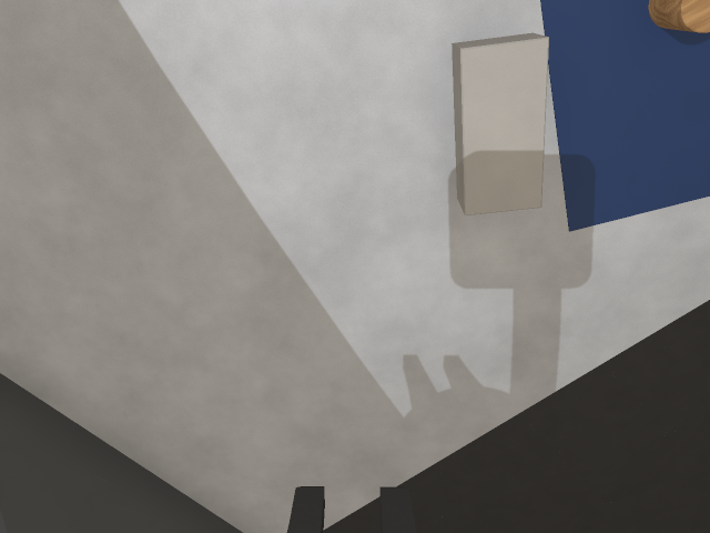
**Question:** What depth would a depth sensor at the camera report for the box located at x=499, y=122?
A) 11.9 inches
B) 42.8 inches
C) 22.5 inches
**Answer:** A

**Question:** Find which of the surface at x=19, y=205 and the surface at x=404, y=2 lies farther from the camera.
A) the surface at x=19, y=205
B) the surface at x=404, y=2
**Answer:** A

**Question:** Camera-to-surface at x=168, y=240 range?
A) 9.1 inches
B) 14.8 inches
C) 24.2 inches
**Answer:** B

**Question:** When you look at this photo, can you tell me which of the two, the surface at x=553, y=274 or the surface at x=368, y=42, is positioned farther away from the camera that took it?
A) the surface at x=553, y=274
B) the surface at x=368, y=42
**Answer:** A

